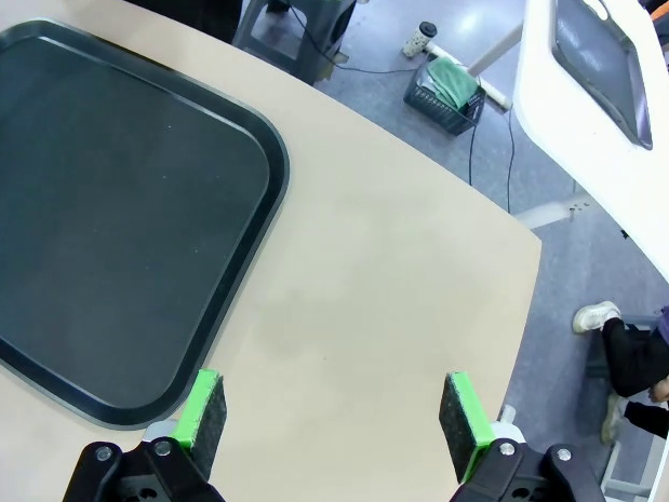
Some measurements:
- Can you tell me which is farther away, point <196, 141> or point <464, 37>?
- point <464, 37>
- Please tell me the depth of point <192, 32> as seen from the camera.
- about 12 inches
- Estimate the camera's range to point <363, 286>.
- about 12 inches
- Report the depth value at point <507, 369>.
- about 14 inches
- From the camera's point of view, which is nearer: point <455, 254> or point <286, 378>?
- point <286, 378>
